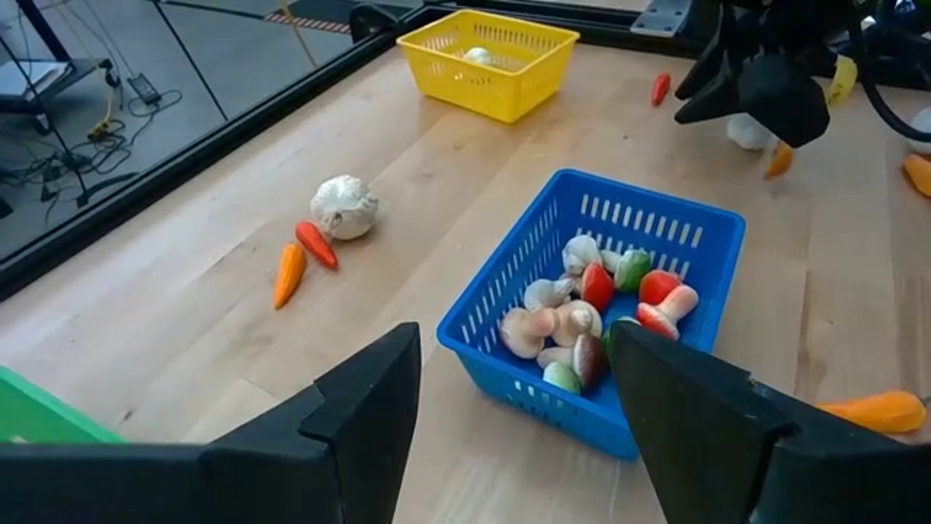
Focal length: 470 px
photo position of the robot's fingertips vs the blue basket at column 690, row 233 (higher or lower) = lower
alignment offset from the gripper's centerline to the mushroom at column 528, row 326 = right by 2.2 cm / down by 6.4 cm
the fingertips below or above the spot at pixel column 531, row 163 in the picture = below
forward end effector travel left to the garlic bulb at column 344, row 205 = 22.8 cm
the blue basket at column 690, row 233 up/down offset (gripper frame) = down by 2.1 cm
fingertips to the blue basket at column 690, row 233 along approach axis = 17.2 cm
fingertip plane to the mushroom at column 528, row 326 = 13.6 cm
